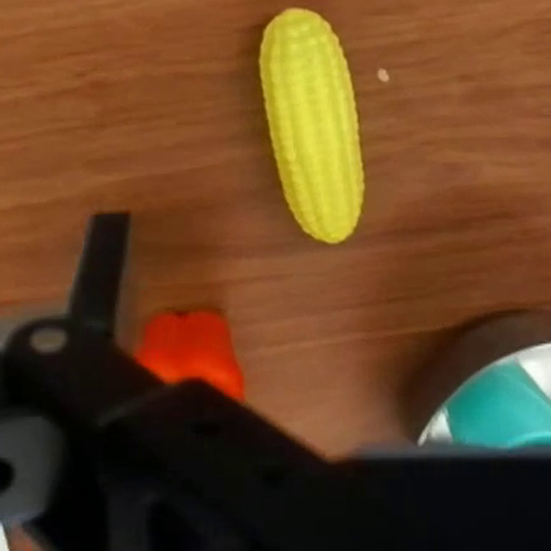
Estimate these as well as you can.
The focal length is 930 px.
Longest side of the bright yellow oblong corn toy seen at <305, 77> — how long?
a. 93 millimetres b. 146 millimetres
a
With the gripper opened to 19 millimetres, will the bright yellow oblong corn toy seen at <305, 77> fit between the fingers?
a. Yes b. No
b
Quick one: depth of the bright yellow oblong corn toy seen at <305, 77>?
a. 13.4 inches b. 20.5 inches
a
